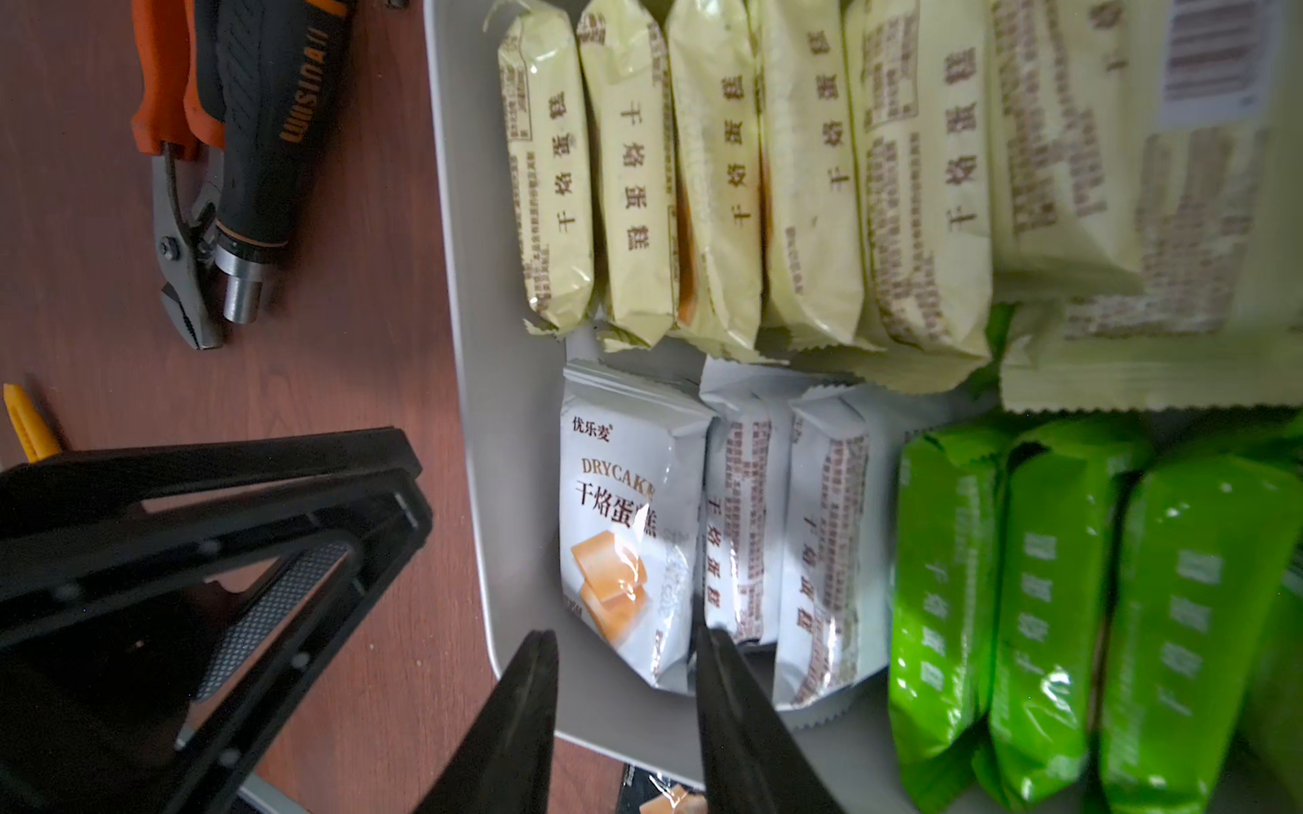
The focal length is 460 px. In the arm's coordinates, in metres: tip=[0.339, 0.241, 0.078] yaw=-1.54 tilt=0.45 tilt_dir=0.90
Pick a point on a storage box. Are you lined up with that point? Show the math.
Storage box: at (486, 451)
Spot straight below the gripper: (672, 591)
Offset right in the image ≈ -0.049 m
Offset up in the image ≈ 0.033 m
Image right, in the arm's axes = (cos(yaw), sin(yaw)) = (cos(-1.54), sin(-1.54)) = (0.031, -1.000)
Image up, in the arm's axes = (-sin(yaw), cos(yaw)) = (1.000, 0.031)
Move = offset right * image right + offset up * image up = -0.049 * (0.031, -1.000) + 0.033 * (1.000, 0.031) = (0.031, 0.050) m
New position = tip + move = (0.339, 0.241) + (0.031, 0.050) = (0.370, 0.291) m
Length of the move = sqrt(0.031^2 + 0.050^2) = 0.059 m
Lined up (within 0.02 m)? 0.059 >= 0.02, so no
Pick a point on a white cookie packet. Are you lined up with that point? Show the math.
White cookie packet: at (630, 525)
Spot straight below the gripper: (672, 591)
Offset right in the image ≈ -0.013 m
Offset up in the image ≈ 0.014 m
Image right, in the arm's axes = (cos(yaw), sin(yaw)) = (cos(-1.54), sin(-1.54)) = (0.031, -1.000)
Image up, in the arm's axes = (-sin(yaw), cos(yaw)) = (1.000, 0.031)
Move = offset right * image right + offset up * image up = -0.013 * (0.031, -1.000) + 0.014 * (1.000, 0.031) = (0.014, 0.013) m
New position = tip + move = (0.339, 0.241) + (0.014, 0.013) = (0.353, 0.254) m
Length of the move = sqrt(0.014^2 + 0.013^2) = 0.019 m
Lined up (within 0.02 m)? 0.019 < 0.02, so yes
